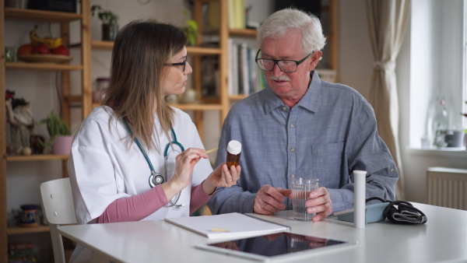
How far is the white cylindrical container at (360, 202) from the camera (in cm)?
148.8
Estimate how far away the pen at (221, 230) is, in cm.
138.0
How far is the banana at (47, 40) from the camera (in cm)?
312.5
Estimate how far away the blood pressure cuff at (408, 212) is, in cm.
155.0
